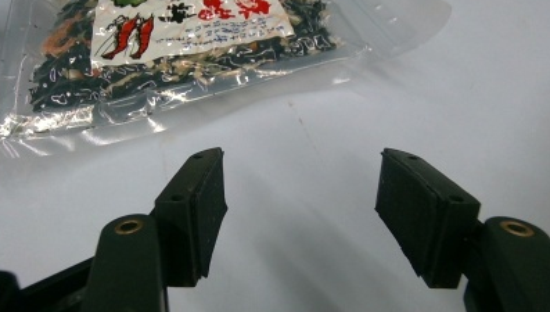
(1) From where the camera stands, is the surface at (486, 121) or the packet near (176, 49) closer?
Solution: surface at (486, 121)
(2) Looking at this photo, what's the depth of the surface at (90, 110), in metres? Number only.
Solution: 0.163
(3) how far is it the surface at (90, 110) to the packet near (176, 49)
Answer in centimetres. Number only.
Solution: 5.9
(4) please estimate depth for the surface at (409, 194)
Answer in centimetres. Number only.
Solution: 8.2
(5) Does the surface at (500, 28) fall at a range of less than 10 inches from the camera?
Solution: Yes.
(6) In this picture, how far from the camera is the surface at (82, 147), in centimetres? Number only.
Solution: 16.7
